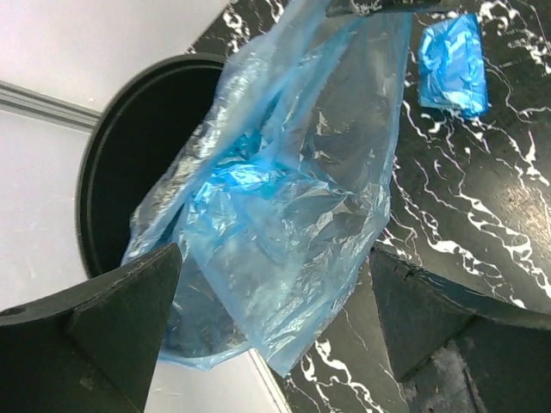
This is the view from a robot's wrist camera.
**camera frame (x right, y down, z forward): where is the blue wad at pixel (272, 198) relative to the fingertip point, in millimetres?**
(-1, -26, 62)

